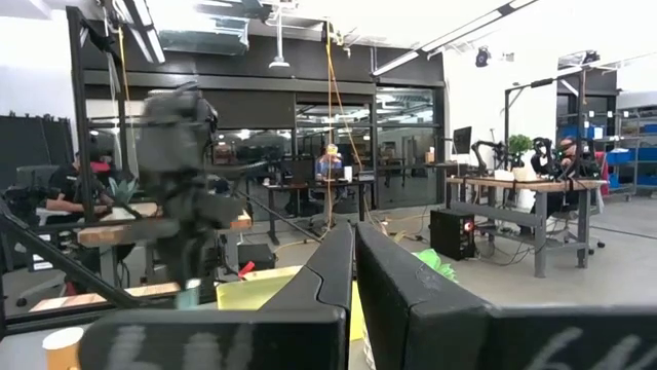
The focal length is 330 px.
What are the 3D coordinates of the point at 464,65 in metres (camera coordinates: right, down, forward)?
(2.270, -1.931, 5.488)

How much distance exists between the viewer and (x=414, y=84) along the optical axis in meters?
5.676

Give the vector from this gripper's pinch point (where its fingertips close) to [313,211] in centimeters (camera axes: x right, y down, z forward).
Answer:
(-20.4, 39.9, 480.6)

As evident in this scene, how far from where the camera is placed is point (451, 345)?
0.046 m

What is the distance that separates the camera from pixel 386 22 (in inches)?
178.21

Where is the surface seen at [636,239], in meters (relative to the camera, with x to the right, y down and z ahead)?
(3.548, 0.657, 3.788)

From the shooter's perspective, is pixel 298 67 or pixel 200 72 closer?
pixel 200 72

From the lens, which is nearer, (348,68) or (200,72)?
(200,72)

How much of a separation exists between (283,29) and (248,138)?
1.702 metres

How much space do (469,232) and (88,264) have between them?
324.5 cm

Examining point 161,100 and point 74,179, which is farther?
point 74,179

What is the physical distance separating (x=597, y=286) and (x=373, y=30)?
3999mm

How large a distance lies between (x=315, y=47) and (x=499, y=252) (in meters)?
3.825

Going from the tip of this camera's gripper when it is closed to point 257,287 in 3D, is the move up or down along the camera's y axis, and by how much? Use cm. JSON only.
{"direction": "down", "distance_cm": 19.1}

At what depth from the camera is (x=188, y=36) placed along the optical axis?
13.835 feet

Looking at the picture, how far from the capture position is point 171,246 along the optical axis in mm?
426

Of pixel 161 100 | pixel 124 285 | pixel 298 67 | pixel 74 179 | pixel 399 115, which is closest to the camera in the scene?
pixel 161 100

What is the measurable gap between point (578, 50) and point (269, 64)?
14.913ft

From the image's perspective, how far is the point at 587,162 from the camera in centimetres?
330.8

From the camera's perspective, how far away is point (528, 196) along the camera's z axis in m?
3.368

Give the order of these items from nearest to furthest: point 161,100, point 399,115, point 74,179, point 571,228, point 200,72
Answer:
point 161,100, point 74,179, point 571,228, point 200,72, point 399,115

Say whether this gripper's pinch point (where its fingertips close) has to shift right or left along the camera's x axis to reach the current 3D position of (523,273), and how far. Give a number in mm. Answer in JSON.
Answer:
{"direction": "right", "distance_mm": 1746}

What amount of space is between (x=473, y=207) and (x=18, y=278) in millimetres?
4479

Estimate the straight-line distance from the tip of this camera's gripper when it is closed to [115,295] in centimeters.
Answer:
70.9

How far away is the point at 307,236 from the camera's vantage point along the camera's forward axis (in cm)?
442.0

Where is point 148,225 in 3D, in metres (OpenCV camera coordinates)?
(-0.211, 0.051, 0.394)

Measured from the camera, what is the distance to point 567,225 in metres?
3.367
